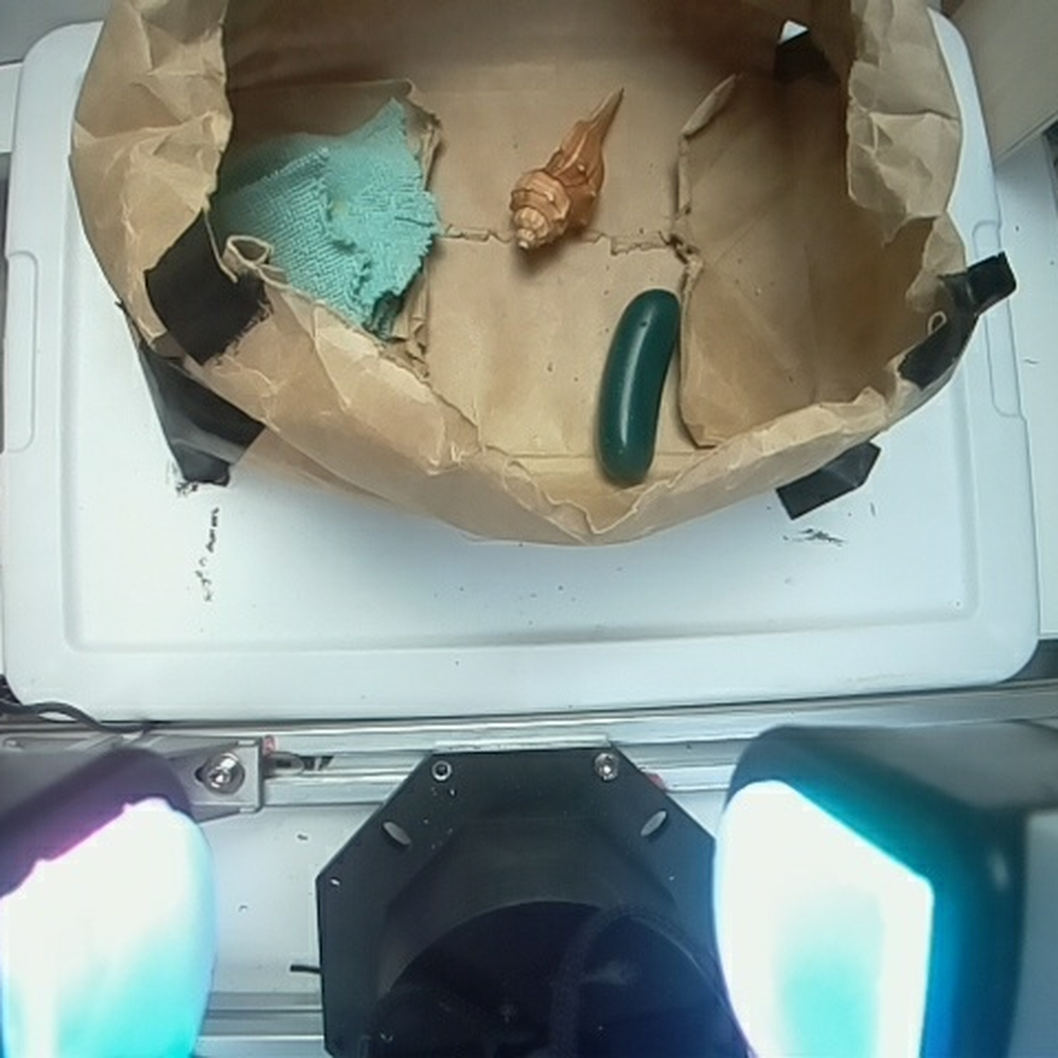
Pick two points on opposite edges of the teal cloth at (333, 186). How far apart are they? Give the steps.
Real size ≈ 7.4 cm
Edges: (265, 143), (428, 245)
Size in the image = sqrt((428 - 265)^2 + (245 - 143)^2) = 192 px
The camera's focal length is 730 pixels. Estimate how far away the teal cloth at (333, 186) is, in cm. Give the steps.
Depth = focal length * real size / size in the image = 730 * 7.4 / 192 = 28.1 cm
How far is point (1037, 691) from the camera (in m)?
0.272
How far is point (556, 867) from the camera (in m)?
0.215
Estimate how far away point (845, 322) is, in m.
0.270
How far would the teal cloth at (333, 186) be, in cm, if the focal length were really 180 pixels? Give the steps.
Depth = focal length * real size / size in the image = 180 * 7.4 / 192 = 6.9 cm
